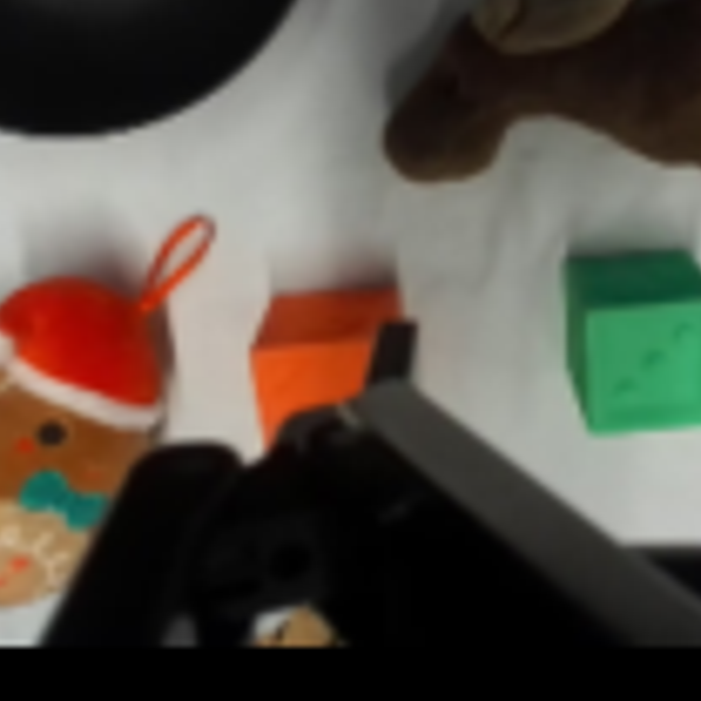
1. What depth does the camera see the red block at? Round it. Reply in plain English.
About 32 centimetres.
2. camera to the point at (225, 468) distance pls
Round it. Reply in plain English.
Roughly 11 centimetres.
